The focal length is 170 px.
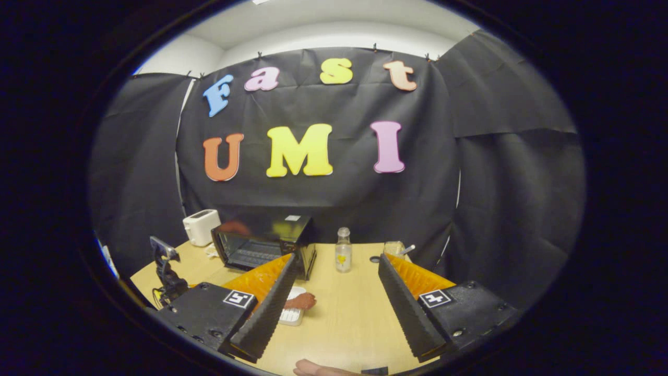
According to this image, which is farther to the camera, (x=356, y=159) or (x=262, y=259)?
(x=356, y=159)

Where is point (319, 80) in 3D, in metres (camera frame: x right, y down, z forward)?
(-0.092, -0.727, 0.761)

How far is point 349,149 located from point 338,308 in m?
0.764

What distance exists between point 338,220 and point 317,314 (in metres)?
0.564

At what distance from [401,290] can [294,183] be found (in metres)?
0.808

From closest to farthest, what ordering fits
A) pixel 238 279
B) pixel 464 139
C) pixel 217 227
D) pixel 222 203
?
pixel 238 279
pixel 217 227
pixel 464 139
pixel 222 203

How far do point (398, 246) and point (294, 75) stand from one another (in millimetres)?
1150

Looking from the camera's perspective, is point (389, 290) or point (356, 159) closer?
point (389, 290)

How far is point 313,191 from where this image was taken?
84.6 centimetres

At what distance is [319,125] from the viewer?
0.800m

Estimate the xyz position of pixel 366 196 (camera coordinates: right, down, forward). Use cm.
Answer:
(15.4, 2.9, 83.7)

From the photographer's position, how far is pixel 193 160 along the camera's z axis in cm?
78.2

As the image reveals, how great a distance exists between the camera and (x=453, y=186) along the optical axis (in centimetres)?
76.1

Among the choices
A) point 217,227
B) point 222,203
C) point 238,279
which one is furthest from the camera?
point 222,203

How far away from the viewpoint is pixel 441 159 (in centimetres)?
76.5

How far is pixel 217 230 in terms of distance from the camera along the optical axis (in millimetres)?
485

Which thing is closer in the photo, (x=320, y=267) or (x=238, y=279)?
(x=238, y=279)

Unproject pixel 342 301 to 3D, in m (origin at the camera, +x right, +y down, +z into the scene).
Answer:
(0.021, 0.371, 0.402)

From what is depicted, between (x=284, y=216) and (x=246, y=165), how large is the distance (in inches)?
17.00

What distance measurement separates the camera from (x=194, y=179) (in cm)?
80.9

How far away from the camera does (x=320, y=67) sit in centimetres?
75.0

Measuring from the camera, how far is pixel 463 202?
69.3cm

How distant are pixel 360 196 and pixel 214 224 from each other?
2.791 feet
